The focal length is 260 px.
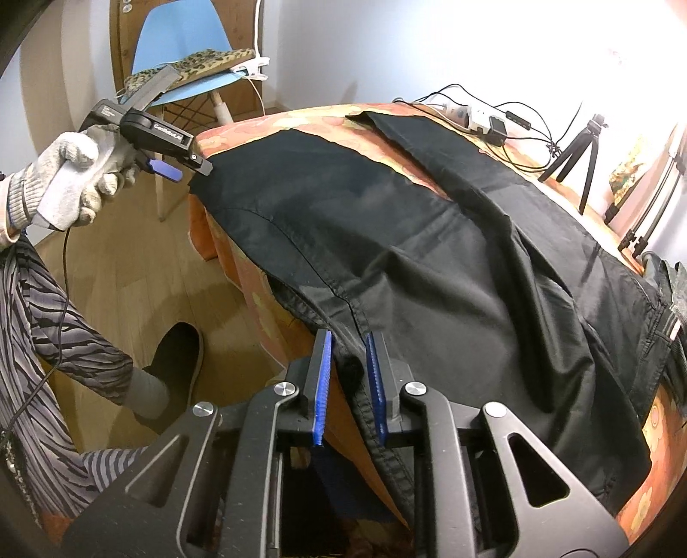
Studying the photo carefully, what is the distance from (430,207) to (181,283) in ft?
2.00

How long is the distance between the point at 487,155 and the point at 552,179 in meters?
0.20

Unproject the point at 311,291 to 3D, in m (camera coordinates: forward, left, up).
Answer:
(0.176, 0.022, -0.013)

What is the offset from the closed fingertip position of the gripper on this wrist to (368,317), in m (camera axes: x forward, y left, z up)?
(0.040, -0.014, 0.007)

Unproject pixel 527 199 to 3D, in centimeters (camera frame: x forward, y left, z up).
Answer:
(30.8, -26.3, 10.5)

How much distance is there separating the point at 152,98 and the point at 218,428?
296 mm

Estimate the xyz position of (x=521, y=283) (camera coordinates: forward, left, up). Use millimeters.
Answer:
(184, -146, -9)

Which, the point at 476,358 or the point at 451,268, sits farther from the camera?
the point at 451,268

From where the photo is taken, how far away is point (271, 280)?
185mm

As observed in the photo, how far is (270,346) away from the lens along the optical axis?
0.44 m

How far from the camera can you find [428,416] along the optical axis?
0.207ft

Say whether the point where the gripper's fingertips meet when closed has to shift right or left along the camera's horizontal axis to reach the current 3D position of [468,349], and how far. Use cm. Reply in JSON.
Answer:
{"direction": "right", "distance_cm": 8.2}

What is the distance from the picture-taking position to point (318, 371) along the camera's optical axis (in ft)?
0.28

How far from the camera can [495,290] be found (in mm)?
195

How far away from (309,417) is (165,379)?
0.45 metres

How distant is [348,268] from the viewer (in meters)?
0.19

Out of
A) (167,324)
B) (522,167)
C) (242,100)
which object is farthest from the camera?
(242,100)

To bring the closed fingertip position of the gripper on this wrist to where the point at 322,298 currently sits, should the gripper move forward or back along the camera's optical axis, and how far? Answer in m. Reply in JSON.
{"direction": "forward", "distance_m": 0.044}

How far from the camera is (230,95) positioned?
4.076 ft

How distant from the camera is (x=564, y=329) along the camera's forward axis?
0.15 metres

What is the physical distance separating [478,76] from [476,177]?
0.43 meters

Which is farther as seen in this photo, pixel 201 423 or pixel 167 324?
pixel 167 324

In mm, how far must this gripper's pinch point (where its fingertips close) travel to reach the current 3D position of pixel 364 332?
35

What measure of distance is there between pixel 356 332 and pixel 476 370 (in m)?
0.08

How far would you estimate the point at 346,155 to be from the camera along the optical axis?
31.6 centimetres

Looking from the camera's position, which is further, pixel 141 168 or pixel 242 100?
pixel 242 100

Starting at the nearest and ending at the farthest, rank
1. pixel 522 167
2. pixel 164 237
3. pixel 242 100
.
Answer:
1. pixel 522 167
2. pixel 164 237
3. pixel 242 100
